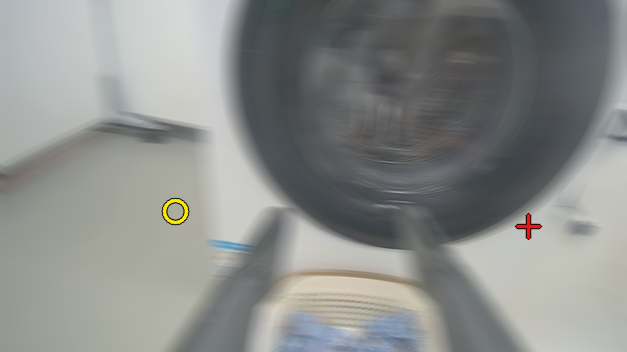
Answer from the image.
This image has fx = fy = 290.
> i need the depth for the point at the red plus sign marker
362 mm
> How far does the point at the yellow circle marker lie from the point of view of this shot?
685 mm
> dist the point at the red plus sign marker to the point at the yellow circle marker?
675 mm
